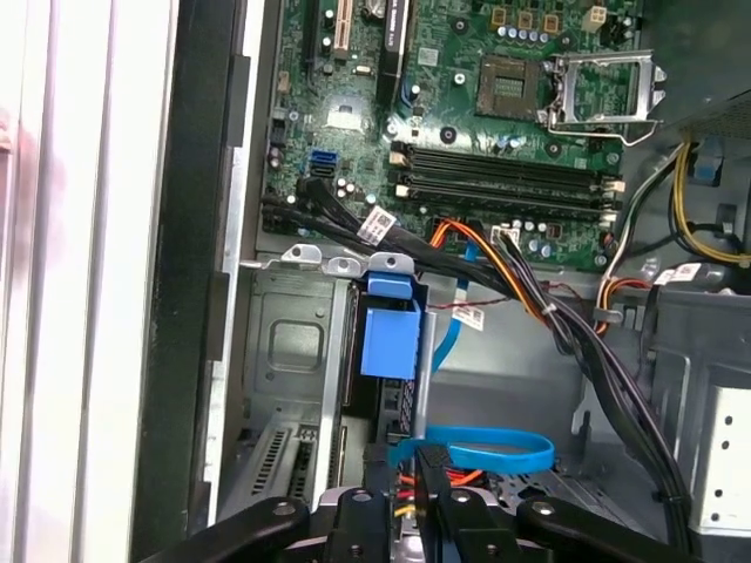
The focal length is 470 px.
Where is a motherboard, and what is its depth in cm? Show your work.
Pixel: (413, 102)
Opposite edges: (274, 102), (615, 136)
Size in the image = √((615 − 274)² + (136 − 102)²) = 343 px
True size ≈ 22.9 cm
Depth = focal length × true size / size in the image = 470 × 22.9 / 343 = 31.4 cm
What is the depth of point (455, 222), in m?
0.291
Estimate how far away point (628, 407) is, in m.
0.229
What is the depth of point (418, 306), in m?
0.189
